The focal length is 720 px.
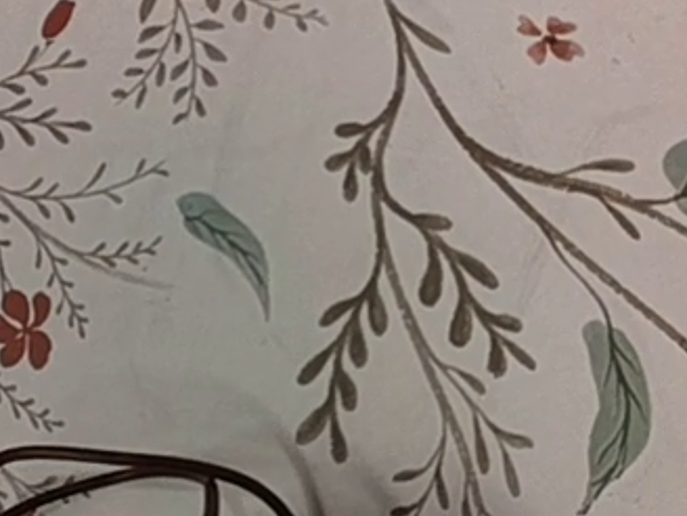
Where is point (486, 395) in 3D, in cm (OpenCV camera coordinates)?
(2.1, 2.0, 10.1)

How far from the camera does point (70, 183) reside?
4.70 inches

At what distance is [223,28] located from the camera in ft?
0.407

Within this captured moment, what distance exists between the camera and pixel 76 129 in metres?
0.122

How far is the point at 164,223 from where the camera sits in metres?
0.115

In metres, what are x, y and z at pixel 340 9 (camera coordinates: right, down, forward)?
(0.000, -0.044, 0.122)

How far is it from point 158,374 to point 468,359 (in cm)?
4.8

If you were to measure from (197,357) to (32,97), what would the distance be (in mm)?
62

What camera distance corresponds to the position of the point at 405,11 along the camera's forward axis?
0.120 meters

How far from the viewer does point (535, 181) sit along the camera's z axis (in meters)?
0.109

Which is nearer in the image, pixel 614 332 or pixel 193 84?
pixel 614 332

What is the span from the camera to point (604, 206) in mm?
106

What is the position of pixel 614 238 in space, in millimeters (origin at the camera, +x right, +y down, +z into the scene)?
(42, -4, 105)

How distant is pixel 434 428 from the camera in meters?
0.100

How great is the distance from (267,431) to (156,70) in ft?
0.219

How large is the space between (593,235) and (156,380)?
0.071 m

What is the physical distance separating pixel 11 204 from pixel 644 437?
0.370ft

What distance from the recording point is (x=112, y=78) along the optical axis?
0.124 metres
